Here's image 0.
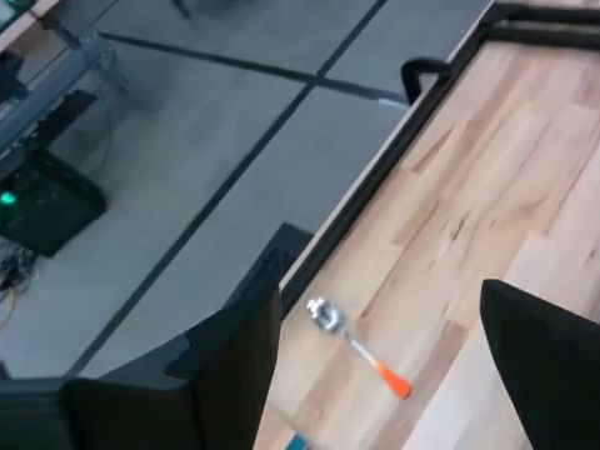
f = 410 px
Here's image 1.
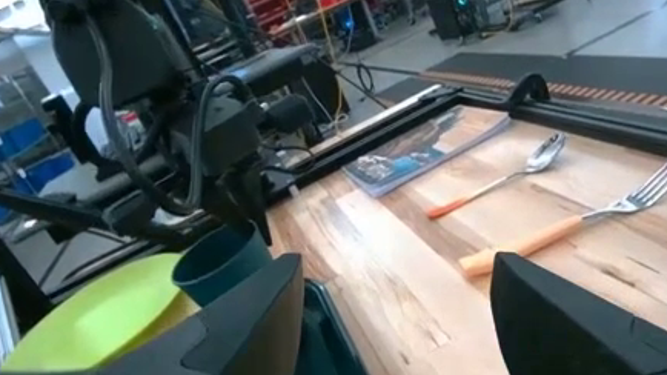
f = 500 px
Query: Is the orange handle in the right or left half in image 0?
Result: Right
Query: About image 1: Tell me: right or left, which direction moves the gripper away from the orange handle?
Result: Left
